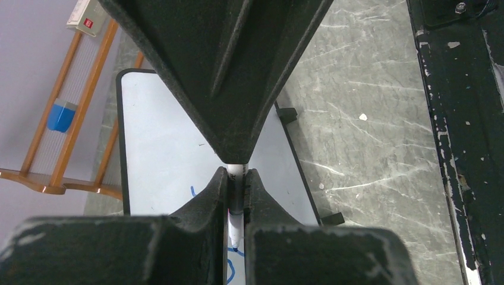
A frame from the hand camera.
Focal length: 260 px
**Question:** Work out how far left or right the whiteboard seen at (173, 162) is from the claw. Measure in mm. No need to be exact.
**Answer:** left by 76

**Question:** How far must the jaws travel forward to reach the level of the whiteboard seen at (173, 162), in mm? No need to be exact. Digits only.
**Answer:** 74

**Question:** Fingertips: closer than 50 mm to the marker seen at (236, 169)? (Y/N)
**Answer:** Y

